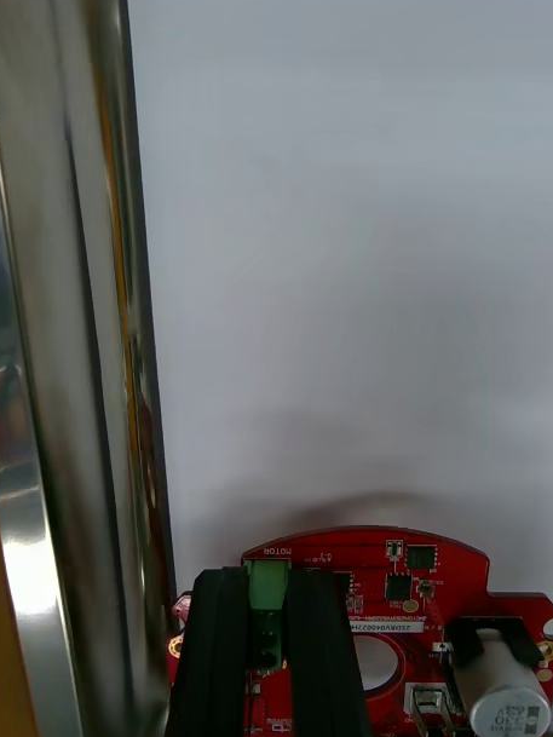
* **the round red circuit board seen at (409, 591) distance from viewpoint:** 115 millimetres.
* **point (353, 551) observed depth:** 112 millimetres.
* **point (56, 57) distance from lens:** 80 millimetres.
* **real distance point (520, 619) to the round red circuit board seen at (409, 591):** 30 millimetres.
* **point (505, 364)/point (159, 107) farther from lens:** Point (505, 364).
